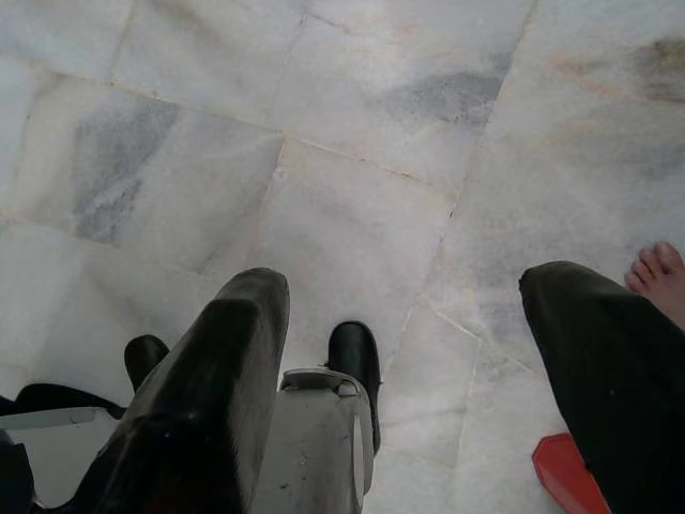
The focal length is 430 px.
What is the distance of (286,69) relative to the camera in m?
0.66

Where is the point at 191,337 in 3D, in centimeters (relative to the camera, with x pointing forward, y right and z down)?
(6.7, -2.4, 1.4)

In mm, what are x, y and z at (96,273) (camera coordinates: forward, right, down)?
(697, -399, 38)

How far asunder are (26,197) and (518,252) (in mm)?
788

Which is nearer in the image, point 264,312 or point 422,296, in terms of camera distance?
point 264,312

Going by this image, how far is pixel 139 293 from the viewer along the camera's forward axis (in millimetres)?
688

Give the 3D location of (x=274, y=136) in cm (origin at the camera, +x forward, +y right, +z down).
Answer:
(66.5, -10.6, -17.5)

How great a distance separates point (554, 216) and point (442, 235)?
16.5 centimetres

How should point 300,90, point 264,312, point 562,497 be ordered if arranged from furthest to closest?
1. point 300,90
2. point 562,497
3. point 264,312

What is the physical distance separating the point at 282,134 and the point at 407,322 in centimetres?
34.2

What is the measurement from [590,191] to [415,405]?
1.323 feet

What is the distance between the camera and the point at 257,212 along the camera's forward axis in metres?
0.67

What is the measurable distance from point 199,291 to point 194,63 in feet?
1.18

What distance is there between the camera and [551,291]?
88 millimetres

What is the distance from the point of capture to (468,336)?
0.63 metres

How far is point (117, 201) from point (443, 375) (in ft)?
1.90

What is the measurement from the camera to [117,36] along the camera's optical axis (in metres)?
0.69

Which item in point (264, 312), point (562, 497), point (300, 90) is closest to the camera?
point (264, 312)

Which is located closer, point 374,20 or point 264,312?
point 264,312

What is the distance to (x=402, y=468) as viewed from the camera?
637mm

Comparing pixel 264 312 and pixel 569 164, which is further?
pixel 569 164

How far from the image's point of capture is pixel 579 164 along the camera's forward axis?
62.9 cm

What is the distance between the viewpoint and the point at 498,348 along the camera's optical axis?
62.5 centimetres
